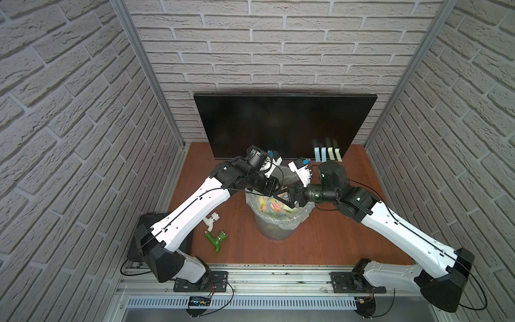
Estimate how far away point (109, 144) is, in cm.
68.0
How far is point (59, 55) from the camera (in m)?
0.502
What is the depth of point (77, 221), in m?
0.569
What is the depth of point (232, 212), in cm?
93.8
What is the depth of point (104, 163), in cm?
66.1
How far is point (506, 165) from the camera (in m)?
0.537
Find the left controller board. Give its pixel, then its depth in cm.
(193, 300), 73.4 cm
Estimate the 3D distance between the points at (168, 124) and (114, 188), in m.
0.503
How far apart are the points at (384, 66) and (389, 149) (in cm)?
42.1
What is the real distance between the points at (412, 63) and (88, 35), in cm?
122.1
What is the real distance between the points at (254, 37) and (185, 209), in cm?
73.1
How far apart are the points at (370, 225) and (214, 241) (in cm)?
62.5
